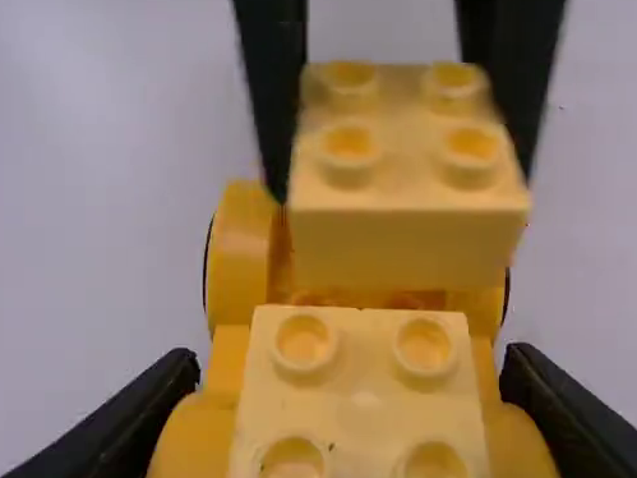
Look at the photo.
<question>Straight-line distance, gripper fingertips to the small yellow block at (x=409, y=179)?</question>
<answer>4 centimeters</answer>
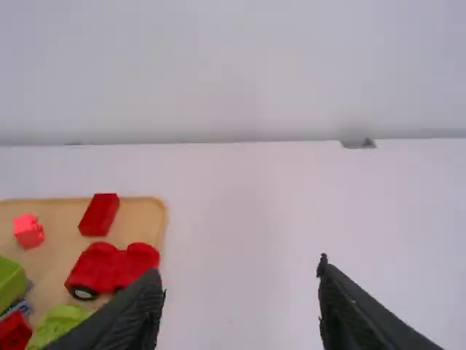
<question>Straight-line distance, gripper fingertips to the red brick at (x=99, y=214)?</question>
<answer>34 centimeters</answer>
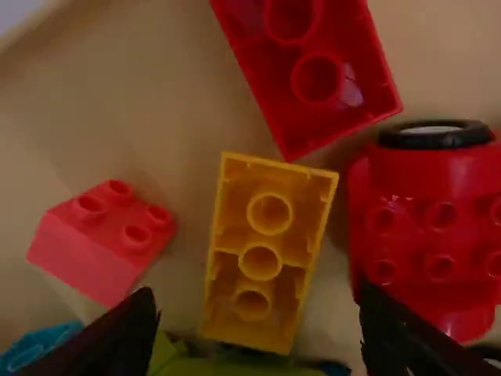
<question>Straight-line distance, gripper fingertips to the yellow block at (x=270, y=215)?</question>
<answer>3 centimeters</answer>
